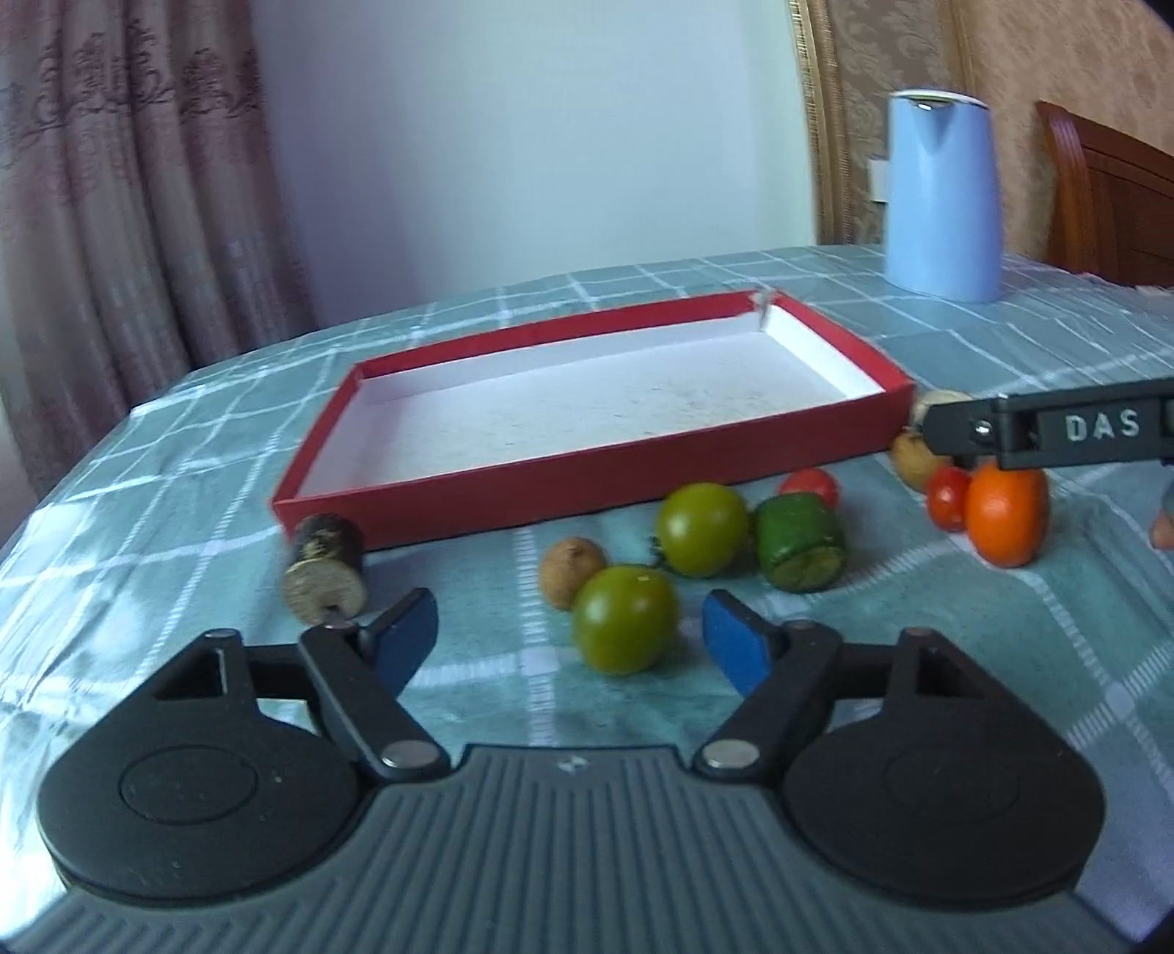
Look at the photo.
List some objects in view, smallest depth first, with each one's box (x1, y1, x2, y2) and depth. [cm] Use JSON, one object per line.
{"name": "orange fruit", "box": [965, 461, 1051, 569], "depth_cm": 15.0}
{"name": "green round fruit", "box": [572, 565, 679, 676], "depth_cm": 15.2}
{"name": "green round fruit", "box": [755, 493, 849, 593], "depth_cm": 16.8}
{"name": "brown longan fruit", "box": [538, 536, 608, 611], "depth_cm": 18.2}
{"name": "green round fruit", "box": [656, 483, 751, 578], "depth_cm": 18.5}
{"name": "red cherry tomato", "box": [925, 466, 971, 533], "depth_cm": 18.6}
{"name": "dark brown cylindrical piece", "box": [282, 514, 366, 625], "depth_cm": 18.9}
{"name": "red cherry tomato", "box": [778, 468, 839, 509], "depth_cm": 20.1}
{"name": "light blue kettle", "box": [884, 90, 1002, 302], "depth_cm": 43.3}

